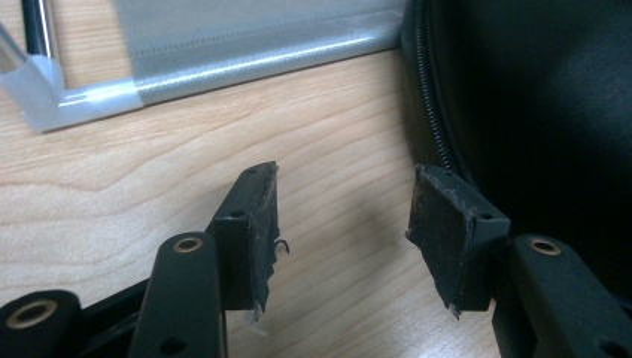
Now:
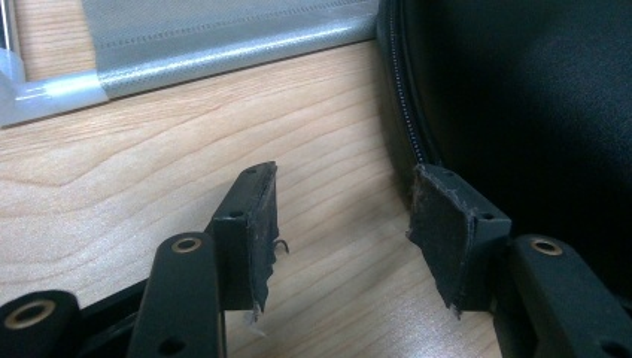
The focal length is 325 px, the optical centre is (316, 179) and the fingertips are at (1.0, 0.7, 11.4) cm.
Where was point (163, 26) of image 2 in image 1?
[194, 34]
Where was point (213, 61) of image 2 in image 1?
[244, 69]
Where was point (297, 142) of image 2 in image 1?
[326, 149]
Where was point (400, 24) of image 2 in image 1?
[426, 36]
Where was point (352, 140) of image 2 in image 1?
[379, 149]
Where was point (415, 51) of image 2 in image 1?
[443, 61]
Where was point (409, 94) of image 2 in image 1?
[436, 105]
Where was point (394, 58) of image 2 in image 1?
[421, 69]
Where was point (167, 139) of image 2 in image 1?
[200, 145]
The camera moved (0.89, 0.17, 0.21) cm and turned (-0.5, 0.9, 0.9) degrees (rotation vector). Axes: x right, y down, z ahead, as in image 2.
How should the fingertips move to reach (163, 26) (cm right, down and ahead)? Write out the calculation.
Same point in image 1: (194, 34)
Lens distortion: small
Without the rotation = (194, 34) rotated by (0.5, -0.9, -0.9) degrees = (185, 32)
Disparity in x = 185 - 163 = 22 px
Pixels from centre = 185 - 316 = -131 px
Depth = (focal length * move right - pixels from centre * move ahead) / disparity = (325 * 0.89 - (-131) * 0.21) / 22 = (289.25 - (-27.51)) / 22 = 316.76 / 22 = 14.4 cm
Right of the camera ~ -6.9 cm
Down from the camera ~ -6.9 cm
Offset = (right, down, depth) - fingertips = (-6.9, -6.9, 14.4) - (1.0, 0.7, 11.4) = (-7.9, -7.6, 3.0) cm
Between the fingers? no
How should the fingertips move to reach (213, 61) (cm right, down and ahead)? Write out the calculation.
Same point in image 1: (244, 69)
Lens distortion: small
Without the rotation = (244, 69) rotated by (0.5, -0.9, -0.9) degrees = (237, 67)
Disparity in x = 237 - 213 = 24 px
Pixels from centre = 237 - 316 = -79 px
Depth = (focal length * move right - pixels from centre * move ahead) / disparity = (325 * 0.89 - (-79) * 0.21) / 24 = (289.25 - (-16.59)) / 24 = 305.84 / 24 = 12.7 cm
Right of the camera = (x - centre x) * depth / focal length = (213 - 316) * 12.7 / 325 = -4.0 cm
Down from the camera = (y - centre y) * depth / focal length = (61 - 179) * 12.7 / 325 = -4.6 cm
Offset = (right, down, depth) - fingertips = (-4.0, -4.6, 12.7) - (1.0, 0.7, 11.4) = (-5.0, -5.3, 1.3) cm
Between the fingers? no
